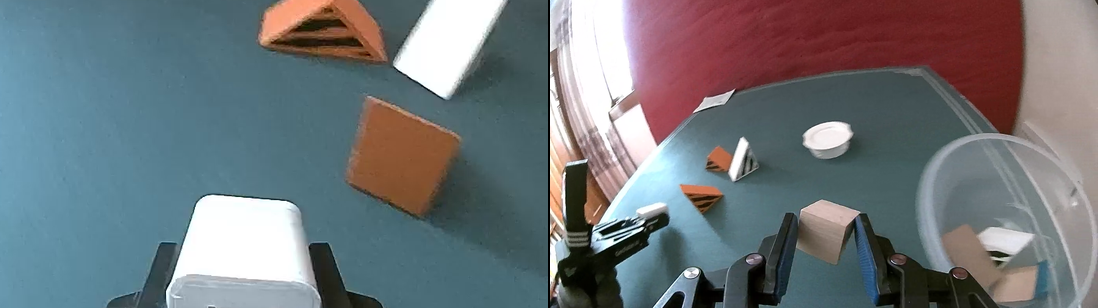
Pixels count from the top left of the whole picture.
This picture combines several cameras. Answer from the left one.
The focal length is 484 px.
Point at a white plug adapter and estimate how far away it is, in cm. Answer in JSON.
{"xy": [243, 271], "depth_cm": 8.2}
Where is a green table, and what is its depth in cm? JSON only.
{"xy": [12, 129], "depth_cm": 17.2}
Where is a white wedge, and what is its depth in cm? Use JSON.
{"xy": [451, 30], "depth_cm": 19.6}
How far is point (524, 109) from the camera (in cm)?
19.0
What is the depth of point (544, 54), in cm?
22.1
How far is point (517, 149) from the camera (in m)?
0.17
